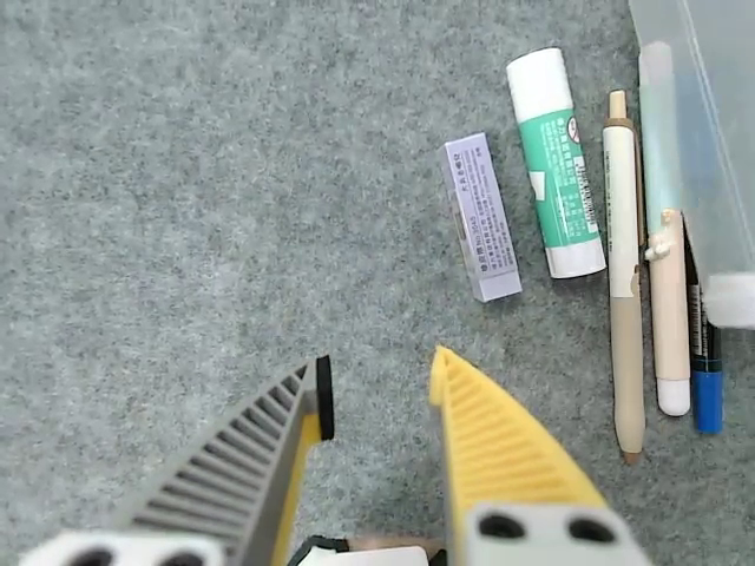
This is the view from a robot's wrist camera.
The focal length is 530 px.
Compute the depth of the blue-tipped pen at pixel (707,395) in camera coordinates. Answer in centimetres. The camera is 20.8 centimetres from the blue-tipped pen at pixel (707,395).
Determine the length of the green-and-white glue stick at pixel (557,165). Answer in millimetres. Around 80 millimetres long.
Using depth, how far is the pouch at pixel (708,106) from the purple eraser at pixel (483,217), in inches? Straight line: 3.9 inches.
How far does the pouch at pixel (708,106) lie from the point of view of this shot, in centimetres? Looks like 20.4 centimetres.
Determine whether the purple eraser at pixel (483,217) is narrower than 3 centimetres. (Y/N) Y.
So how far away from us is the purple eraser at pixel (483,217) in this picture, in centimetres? About 19.1 centimetres.
